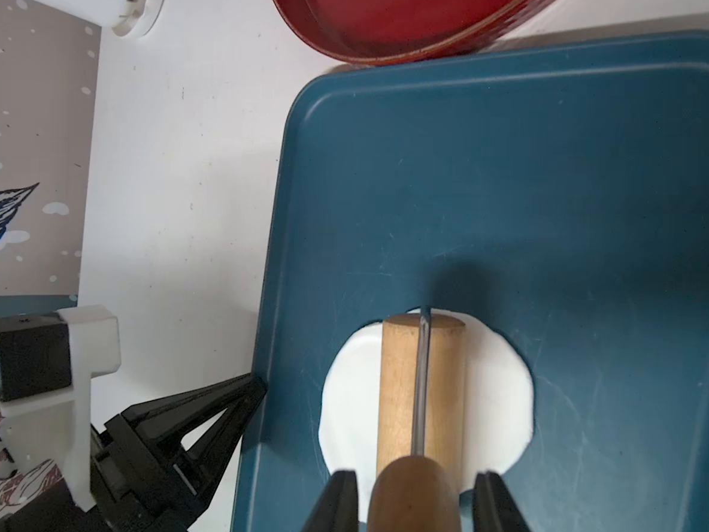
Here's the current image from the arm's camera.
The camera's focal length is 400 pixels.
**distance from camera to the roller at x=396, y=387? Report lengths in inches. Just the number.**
6.7

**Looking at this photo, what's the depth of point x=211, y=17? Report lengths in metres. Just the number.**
0.396

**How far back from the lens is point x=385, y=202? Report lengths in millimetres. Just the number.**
242

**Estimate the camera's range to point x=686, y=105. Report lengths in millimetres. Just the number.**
140

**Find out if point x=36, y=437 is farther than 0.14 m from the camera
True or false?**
true

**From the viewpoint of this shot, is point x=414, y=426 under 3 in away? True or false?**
false

